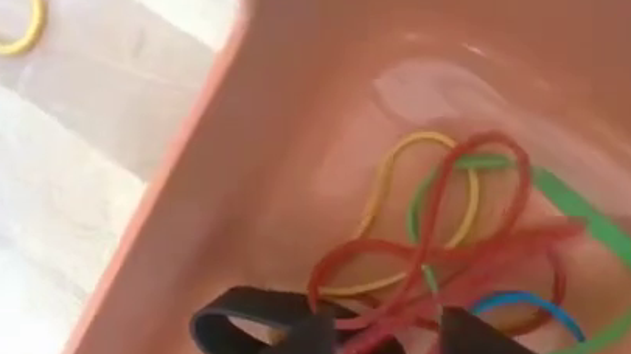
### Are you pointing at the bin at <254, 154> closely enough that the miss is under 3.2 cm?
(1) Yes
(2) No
2

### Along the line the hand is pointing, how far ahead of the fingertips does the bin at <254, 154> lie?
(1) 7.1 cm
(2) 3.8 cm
2

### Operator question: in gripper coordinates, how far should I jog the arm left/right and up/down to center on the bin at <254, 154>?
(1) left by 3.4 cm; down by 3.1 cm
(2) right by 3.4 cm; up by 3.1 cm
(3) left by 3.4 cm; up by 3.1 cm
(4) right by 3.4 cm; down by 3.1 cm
3

